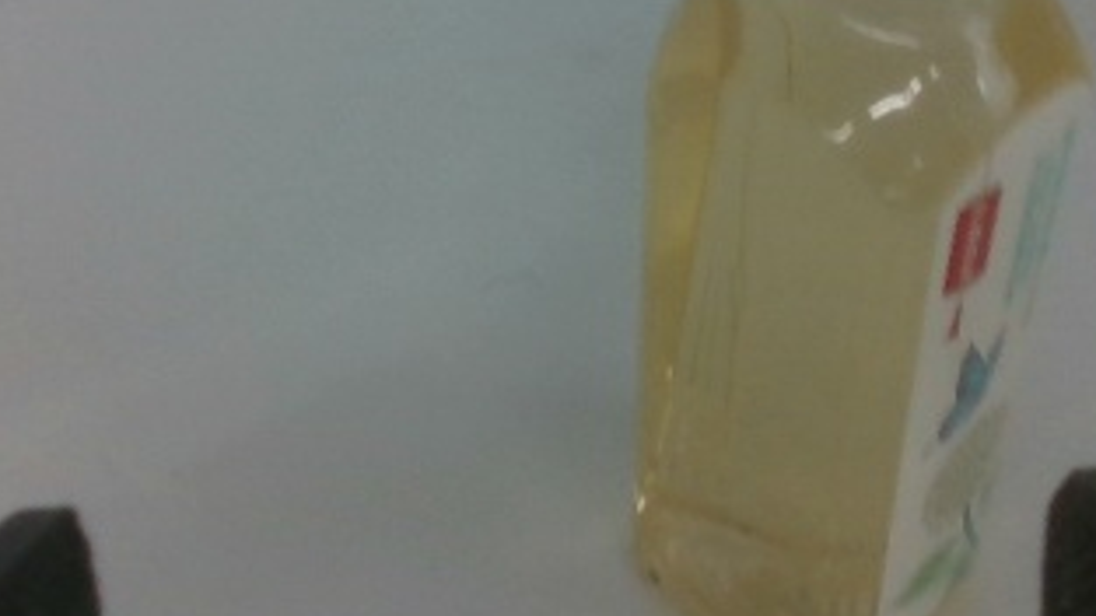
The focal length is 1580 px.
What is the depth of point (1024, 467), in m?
0.36
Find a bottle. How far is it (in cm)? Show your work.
Location: (870, 61)
Edge pixels: (655, 62), (1064, 158)
Apparent span = sqrt((1064 - 655)^2 + (158 - 62)^2) = 420 px
Physical span ≈ 6.6 cm
Distance from the camera = focal length * physical span / apparent span = 1580 * 6.6 / 420 = 24.8 cm
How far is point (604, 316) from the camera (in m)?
0.41
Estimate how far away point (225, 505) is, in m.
0.36
